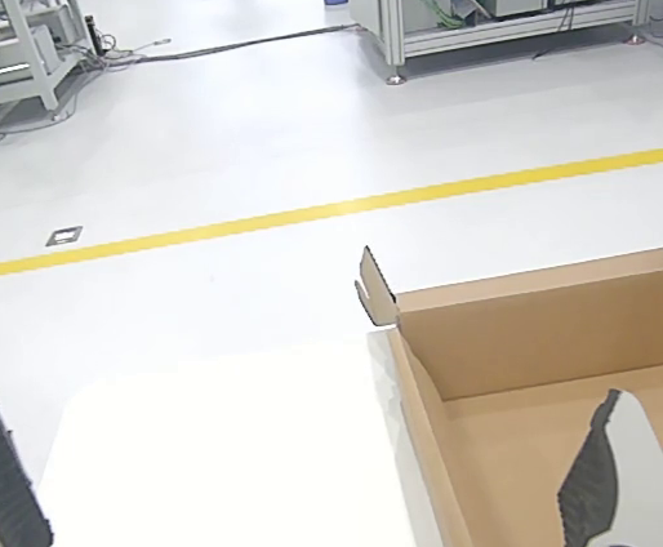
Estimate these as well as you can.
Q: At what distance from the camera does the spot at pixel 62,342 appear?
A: 1728 mm
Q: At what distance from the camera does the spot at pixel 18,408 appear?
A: 1503 mm
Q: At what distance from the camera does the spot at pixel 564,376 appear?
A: 412 mm
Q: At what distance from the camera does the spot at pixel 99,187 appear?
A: 2603 mm
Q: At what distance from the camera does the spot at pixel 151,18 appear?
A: 4999 mm
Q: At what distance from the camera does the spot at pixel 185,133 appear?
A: 2944 mm
